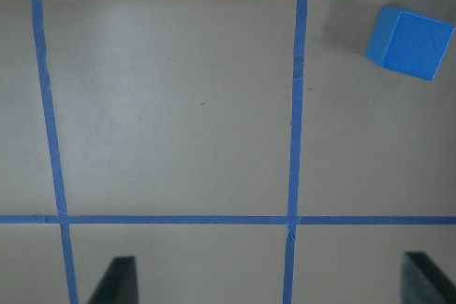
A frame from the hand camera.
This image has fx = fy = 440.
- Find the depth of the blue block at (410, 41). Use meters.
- That's 0.357 m.
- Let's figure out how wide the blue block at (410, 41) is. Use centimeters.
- Just about 6.3 cm.
